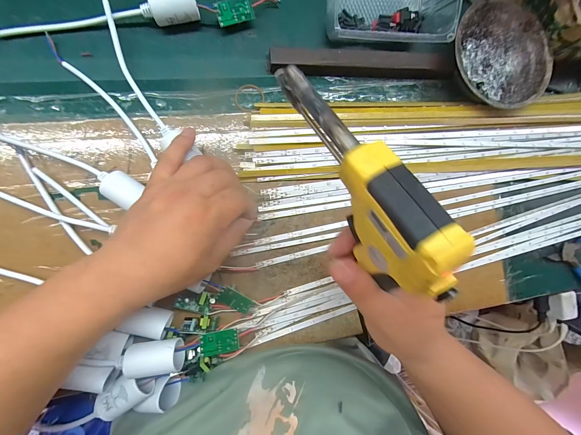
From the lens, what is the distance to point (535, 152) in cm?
33.9

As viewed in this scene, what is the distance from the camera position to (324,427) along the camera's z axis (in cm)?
22.7

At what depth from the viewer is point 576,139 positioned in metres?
0.343

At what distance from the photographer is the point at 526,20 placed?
1.033 feet

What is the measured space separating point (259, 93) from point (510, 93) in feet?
1.018

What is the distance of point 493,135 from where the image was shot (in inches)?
13.08

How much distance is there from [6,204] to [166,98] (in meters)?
0.176

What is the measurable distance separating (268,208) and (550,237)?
36.1 centimetres

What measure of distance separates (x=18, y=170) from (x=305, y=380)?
1.099 ft

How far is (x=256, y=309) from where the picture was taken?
0.937 ft

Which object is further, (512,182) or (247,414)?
(512,182)

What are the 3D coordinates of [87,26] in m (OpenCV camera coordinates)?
(-0.200, -0.188, 0.262)

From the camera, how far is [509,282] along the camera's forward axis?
34.5 centimetres

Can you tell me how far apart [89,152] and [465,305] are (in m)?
0.452

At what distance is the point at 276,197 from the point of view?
0.287 m

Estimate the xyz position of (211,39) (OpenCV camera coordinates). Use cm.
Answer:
(-8.6, -19.3, 28.9)

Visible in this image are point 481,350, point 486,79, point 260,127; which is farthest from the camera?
point 481,350

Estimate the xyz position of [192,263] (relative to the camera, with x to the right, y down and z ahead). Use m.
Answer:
(-0.073, 0.034, 0.198)

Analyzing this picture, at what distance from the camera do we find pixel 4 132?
24.8 centimetres

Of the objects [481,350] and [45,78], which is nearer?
[45,78]

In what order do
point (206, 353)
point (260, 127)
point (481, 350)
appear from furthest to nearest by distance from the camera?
point (481, 350) > point (260, 127) > point (206, 353)

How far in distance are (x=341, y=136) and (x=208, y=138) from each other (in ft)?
0.547

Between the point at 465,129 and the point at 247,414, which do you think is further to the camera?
the point at 465,129
